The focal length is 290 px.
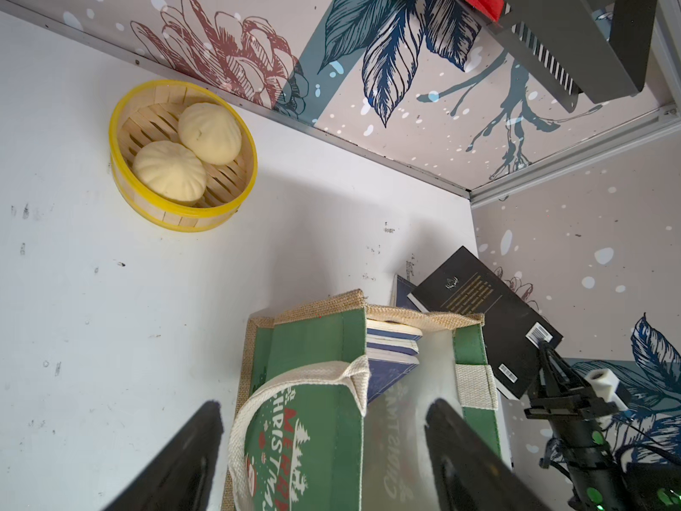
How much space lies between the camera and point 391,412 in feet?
1.24

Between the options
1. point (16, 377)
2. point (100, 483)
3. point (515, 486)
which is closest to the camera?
point (515, 486)

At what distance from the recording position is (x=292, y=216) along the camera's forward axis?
471 millimetres

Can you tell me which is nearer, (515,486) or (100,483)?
(515,486)

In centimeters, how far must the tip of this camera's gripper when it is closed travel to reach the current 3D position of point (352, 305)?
13.4

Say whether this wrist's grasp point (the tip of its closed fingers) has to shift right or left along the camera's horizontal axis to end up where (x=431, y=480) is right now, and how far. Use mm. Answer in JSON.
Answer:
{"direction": "right", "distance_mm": 102}

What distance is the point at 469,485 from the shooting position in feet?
0.24

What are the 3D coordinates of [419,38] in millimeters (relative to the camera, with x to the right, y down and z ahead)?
(115, -304, 432)

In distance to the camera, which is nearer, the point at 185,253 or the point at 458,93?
the point at 185,253

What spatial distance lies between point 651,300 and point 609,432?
0.26m

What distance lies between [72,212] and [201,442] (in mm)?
352

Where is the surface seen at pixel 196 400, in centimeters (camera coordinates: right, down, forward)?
(-17.3, 16.2, 33.4)

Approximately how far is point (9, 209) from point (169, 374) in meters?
0.23

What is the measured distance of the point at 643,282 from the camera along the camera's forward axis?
60.5 cm

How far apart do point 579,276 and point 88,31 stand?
3.255ft

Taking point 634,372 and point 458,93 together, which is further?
point 634,372

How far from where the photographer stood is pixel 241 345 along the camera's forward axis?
379 mm

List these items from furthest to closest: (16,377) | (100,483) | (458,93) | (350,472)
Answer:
(458,93), (100,483), (16,377), (350,472)

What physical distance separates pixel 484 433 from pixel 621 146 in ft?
2.25

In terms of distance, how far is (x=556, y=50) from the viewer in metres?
0.27

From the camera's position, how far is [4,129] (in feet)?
0.90

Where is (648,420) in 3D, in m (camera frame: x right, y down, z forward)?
(0.576, 0.291, 0.584)

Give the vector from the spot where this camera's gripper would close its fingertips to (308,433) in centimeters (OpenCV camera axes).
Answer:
(-2.1, 8.9, 14.1)

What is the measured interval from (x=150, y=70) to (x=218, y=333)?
0.36 metres

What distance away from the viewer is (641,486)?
0.38m

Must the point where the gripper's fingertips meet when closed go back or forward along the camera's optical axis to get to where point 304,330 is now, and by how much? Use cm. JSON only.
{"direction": "forward", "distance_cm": 18.8}

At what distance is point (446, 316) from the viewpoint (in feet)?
0.99
